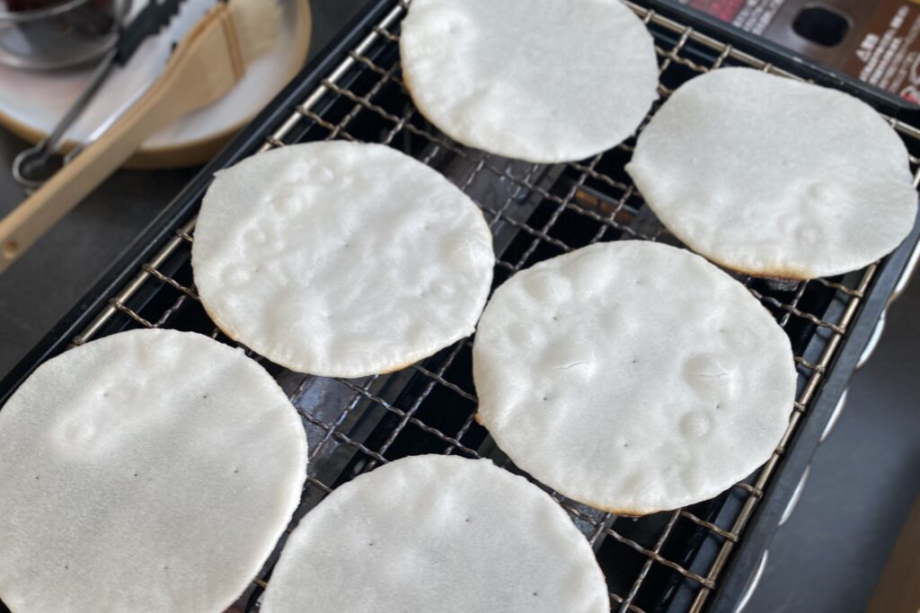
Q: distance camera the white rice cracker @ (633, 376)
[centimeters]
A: 40.4
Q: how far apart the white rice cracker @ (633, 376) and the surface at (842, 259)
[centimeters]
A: 7.5
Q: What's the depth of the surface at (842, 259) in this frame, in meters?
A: 0.422
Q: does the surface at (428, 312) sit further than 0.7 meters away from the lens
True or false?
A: false
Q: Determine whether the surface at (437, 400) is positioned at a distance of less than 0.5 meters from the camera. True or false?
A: true
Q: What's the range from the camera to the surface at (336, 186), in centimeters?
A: 43.4
